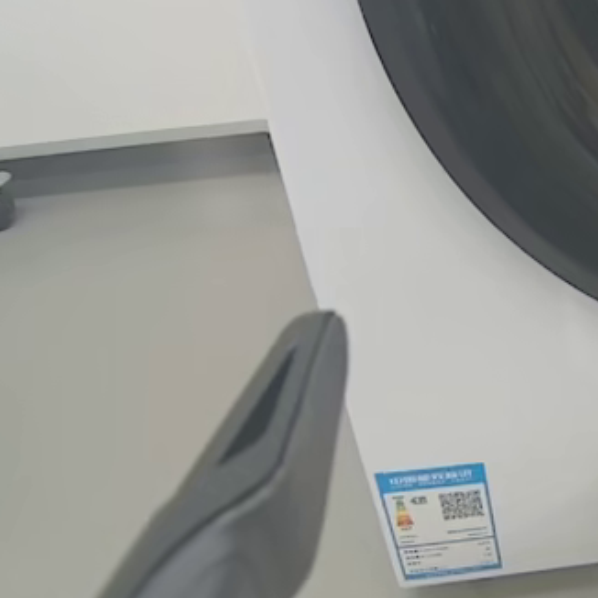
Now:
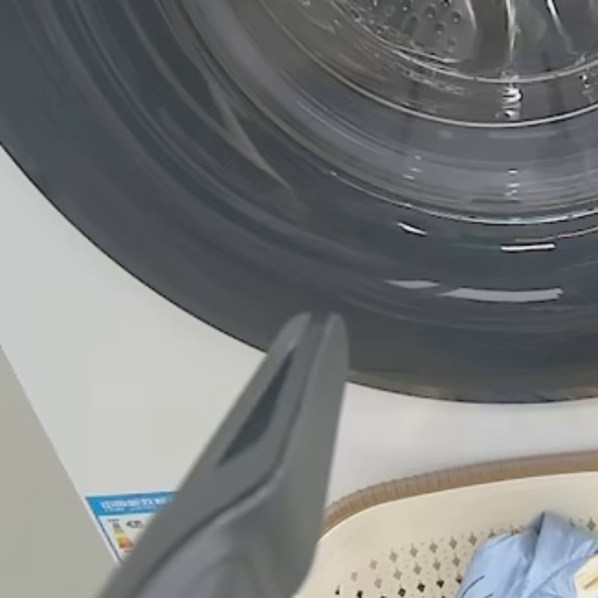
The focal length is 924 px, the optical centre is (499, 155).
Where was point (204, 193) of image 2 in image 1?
[585, 150]
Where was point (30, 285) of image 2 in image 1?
[359, 255]
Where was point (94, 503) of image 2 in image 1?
[382, 480]
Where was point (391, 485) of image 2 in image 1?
out of view
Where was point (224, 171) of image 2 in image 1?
out of view
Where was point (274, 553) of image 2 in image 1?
on the gripper
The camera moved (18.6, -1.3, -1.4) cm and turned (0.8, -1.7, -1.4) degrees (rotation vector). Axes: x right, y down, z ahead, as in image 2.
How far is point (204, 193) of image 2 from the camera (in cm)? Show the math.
Match in image 1: (585, 150)
Lens distortion: small
Corrected for the turn = (585, 150) rotated by (-0.8, 1.7, 1.4) degrees = (613, 165)
Parallax in x = 613 − 204 = 409 px
Pixels from centre = 613 − 499 = 114 px
Depth = (focal length × move right − pixels from centre × move ahead) / parallax = (924 × 18.6 − 114 × (-1.4)) / 409 = (17186.4 − (-159.6)) / 409 = 17346 / 409 = 42.4 cm
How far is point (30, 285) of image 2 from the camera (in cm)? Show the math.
Match in image 1: (359, 255)
Lens distortion: small
Corrected for the turn = (359, 255) rotated by (-0.8, 1.7, 1.4) degrees = (384, 265)
Parallax in x = 384 − 30 = 354 px
Pixels from centre = 384 − 499 = -115 px
Depth = (focal length × move right − pixels from centre × move ahead) / parallax = (924 × 18.6 − (-115) × (-1.4)) / 354 = (17186.4 − 161) / 354 = 17025.4 / 354 = 48.1 cm
